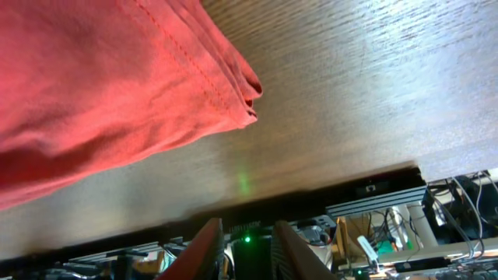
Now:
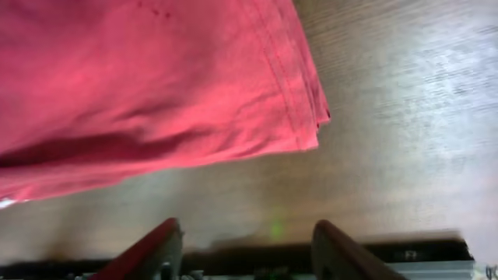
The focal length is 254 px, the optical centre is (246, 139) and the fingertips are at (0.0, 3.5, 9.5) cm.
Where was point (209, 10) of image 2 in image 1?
out of view
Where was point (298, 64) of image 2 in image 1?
[199, 40]
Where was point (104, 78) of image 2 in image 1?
out of view
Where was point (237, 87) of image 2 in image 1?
[135, 80]
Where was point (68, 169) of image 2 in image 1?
out of view
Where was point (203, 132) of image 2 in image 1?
[118, 133]
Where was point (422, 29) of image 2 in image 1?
out of view
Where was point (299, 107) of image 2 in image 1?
[219, 90]
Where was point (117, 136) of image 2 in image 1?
[19, 153]
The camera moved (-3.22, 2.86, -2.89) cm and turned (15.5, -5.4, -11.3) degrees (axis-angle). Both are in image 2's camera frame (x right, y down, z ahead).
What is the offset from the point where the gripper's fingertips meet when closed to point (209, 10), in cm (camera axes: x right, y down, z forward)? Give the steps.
In image 1: out of view, so can't triangulate
Depth ≈ 13.6 cm
Right of the camera = (x - centre x) * depth / focal length = (209 - 246) * 13.6 / 254 = -2.0 cm
Down from the camera = (y - centre y) * depth / focal length = (10 - 139) * 13.6 / 254 = -6.9 cm
From the fingertips = (right, down, depth) - fingertips = (-2.0, -6.9, 13.6) - (0.0, 3.5, 9.5) = (-2.0, -10.4, 4.1) cm
Is that point where the fingertips would close? no
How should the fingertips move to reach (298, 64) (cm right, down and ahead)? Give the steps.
In image 1: (199, 40)
Lens distortion: small
Corrected for the turn = (199, 40) rotated by (-15.5, 5.4, 11.3) degrees = (238, 109)
Disparity in x = 238 - 298 = -60 px
Pixels from centre = 238 - 246 = -8 px
Depth = (focal length * move right - pixels from centre * move ahead) / disparity = (254 * (-3.22) - (-8) * (-2.89)) / (-60) = (-817.88 - 23.12) / (-60) = -841 / (-60) = 14.0 cm
Right of the camera = (x - centre x) * depth / focal length = (298 - 246) * 14.0 / 254 = 2.9 cm
Down from the camera = (y - centre y) * depth / focal length = (64 - 139) * 14.0 / 254 = -4.1 cm
From the fingertips = (right, down, depth) - fingertips = (2.9, -4.1, 14.0) - (0.0, 3.5, 9.5) = (2.9, -7.6, 4.5) cm
Is that point where the fingertips would close? no
